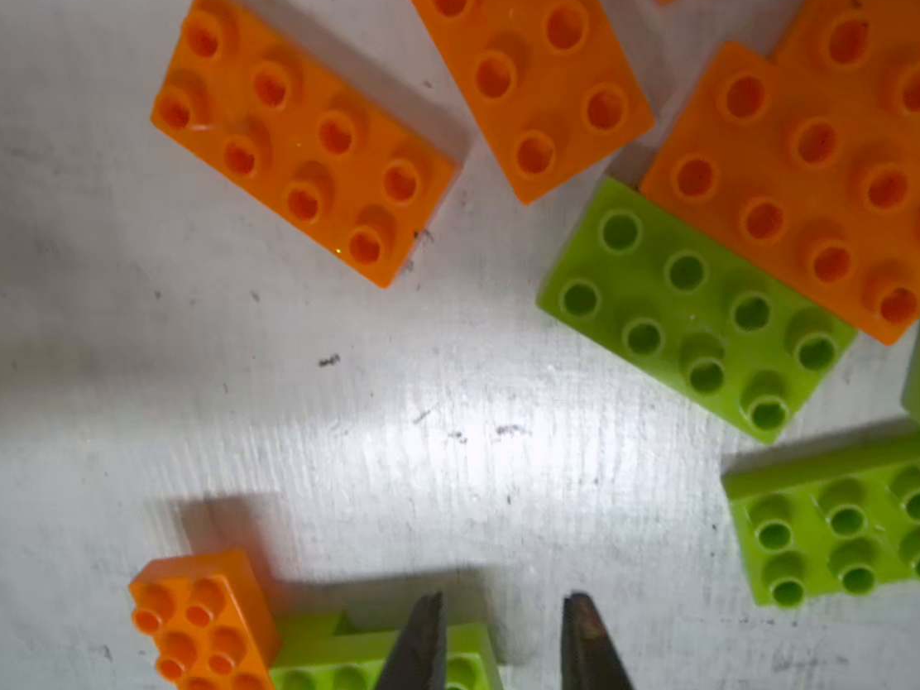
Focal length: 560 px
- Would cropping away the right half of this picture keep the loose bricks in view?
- No
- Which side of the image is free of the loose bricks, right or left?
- Left
